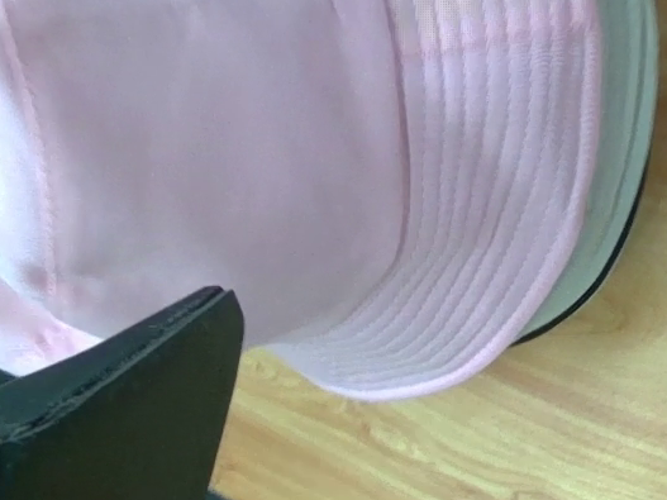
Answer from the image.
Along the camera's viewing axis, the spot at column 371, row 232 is 25cm out.
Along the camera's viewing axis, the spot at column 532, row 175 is 23cm out.
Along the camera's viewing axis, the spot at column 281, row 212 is 23cm out.
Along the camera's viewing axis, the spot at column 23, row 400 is 10cm out.
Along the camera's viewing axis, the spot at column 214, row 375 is 14cm out.
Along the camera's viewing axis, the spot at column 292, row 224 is 24cm out.
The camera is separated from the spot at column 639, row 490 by 33cm.
